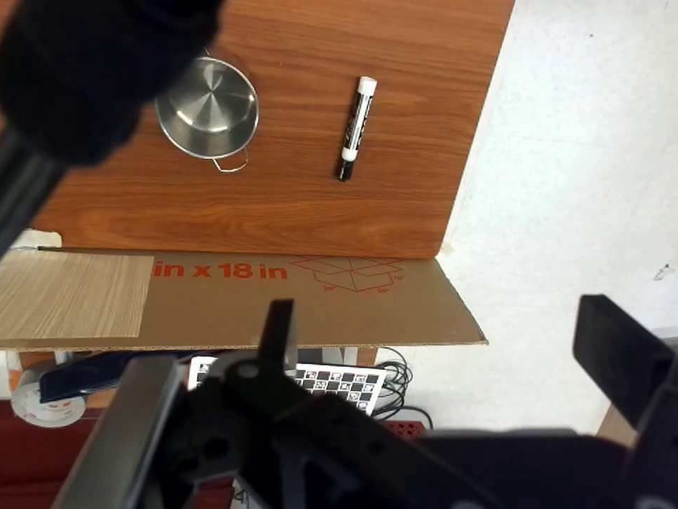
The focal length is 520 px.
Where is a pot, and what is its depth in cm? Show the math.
Location: (193, 141)
Edges: (189, 154), (233, 66)
Apparent size = sqrt((233 - 189)^2 + (154 - 66)^2) = 98 px
True size ≈ 10.3 cm
Distance from the camera = focal length * true size / apparent size = 520 * 10.3 / 98 = 54.7 cm
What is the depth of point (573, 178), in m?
1.433
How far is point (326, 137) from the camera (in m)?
0.590
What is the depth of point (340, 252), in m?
0.676
